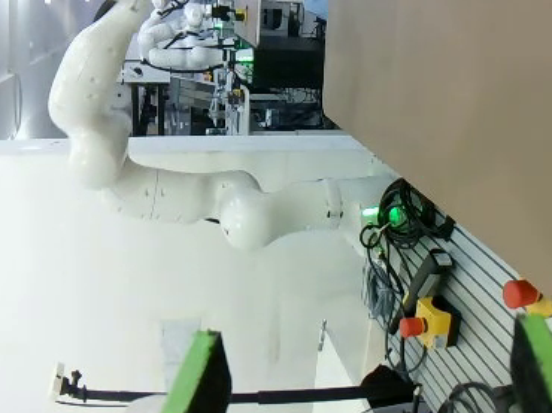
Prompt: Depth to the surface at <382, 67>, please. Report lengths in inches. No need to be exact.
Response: 37in

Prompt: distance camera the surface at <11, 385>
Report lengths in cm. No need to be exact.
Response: 213cm

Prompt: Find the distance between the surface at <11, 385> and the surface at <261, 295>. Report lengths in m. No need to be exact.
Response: 1.21m

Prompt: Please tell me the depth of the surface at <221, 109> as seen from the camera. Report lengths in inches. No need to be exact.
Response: 132in

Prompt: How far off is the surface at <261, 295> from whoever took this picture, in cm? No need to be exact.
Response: 215cm

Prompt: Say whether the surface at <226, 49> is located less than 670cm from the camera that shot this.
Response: yes

